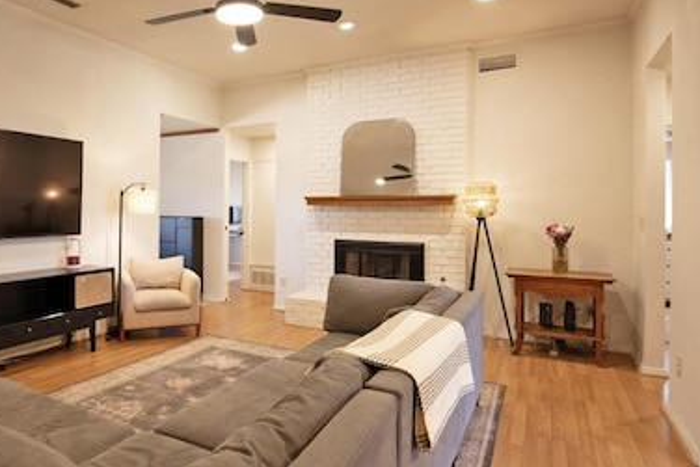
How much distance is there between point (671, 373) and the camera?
3333 millimetres

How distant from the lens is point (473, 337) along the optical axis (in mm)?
2790

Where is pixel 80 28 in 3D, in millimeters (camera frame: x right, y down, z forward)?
(-2466, -1886, 3912)

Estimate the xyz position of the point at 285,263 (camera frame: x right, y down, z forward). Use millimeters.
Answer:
(-850, 360, 5942)

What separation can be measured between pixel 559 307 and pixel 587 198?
103 cm

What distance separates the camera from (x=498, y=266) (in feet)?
16.8

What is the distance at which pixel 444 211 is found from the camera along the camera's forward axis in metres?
5.18

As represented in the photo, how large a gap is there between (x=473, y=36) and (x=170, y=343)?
4.08 m

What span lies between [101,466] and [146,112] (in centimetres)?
422

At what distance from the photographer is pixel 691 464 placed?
9.12 ft

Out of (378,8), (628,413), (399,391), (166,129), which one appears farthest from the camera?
(166,129)

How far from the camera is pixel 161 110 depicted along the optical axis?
16.6 ft

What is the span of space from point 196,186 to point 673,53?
16.8ft

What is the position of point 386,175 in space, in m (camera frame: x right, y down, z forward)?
(0.33, -0.64, 5.31)

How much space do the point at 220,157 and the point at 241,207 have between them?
6.95 feet

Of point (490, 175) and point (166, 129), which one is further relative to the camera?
point (166, 129)

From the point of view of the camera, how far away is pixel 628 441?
2.99 metres

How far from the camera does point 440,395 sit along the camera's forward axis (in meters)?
1.76

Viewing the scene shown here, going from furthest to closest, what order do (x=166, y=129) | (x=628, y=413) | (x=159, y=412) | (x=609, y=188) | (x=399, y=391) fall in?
1. (x=166, y=129)
2. (x=609, y=188)
3. (x=628, y=413)
4. (x=159, y=412)
5. (x=399, y=391)

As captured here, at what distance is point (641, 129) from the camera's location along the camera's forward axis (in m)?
4.34

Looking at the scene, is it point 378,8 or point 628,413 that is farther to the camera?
point 378,8

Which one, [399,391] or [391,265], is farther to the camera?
[391,265]

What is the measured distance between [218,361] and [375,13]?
10.4 ft
